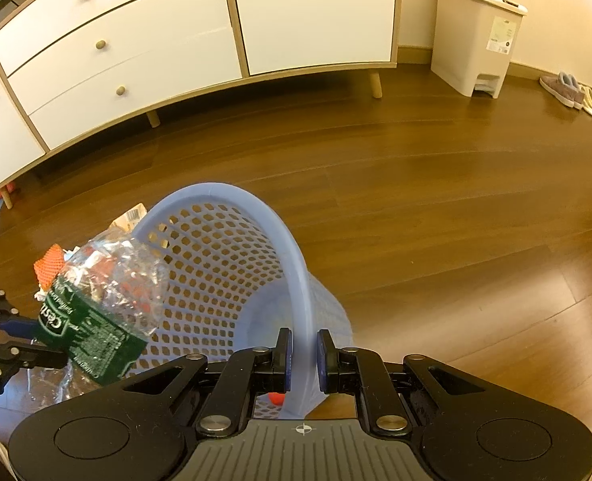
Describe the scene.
A light blue perforated basket lies tipped on its side on a dark wooden floor, with a black gripper at its rim. At the left, another black gripper is by a clear plastic package with a green label. A white cabinet on wooden legs, a white bin and some shoes are in the background.

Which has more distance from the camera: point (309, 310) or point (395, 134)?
point (395, 134)

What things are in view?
There is a plastic basket, a crinkled clear plastic package with a green label, a white cabinet with drawers, a white bin, shoes, some small items on the floor, and black gripper parts.

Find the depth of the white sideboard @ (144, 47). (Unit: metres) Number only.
0.586

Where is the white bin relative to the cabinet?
To the right of it

